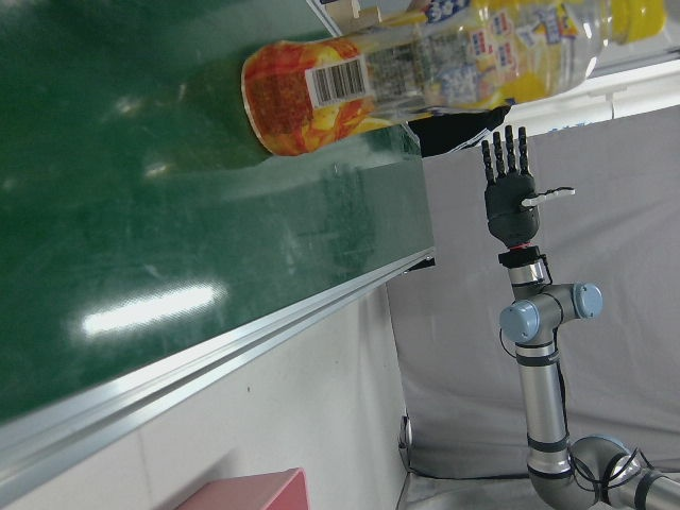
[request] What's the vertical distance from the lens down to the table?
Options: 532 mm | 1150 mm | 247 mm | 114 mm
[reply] 114 mm
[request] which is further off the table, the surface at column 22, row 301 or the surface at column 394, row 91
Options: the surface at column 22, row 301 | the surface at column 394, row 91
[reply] the surface at column 394, row 91
